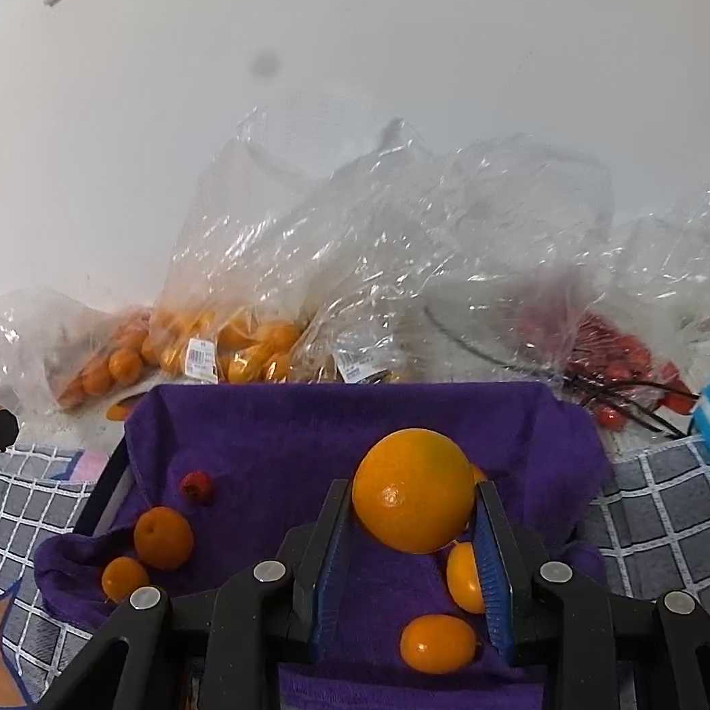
Question: Given that the small red fruit seen at 195,487 won't move, must the orange seen at 413,489 go left or right to reach it?
(a) left
(b) right
Answer: a

Question: Considering the gripper fingers open to 2 in, is the orange seen at 413,489 narrow enough to fit between them?
(a) No
(b) Yes
Answer: b

Question: To get the purple towel seen at 270,447 over to the orange seen at 413,489, would it have to go right or left in the image?
(a) left
(b) right
Answer: b

Question: The small red fruit seen at 195,487 is fixed. To meet it, should the orange seen at 413,489 go farther from the camera or closer to the camera? Select one of those two.
(a) farther
(b) closer
Answer: a

Question: What depth direction, closer to the camera or farther from it, takes the purple towel seen at 270,447 to the orange seen at 413,489?
(a) closer
(b) farther
Answer: a

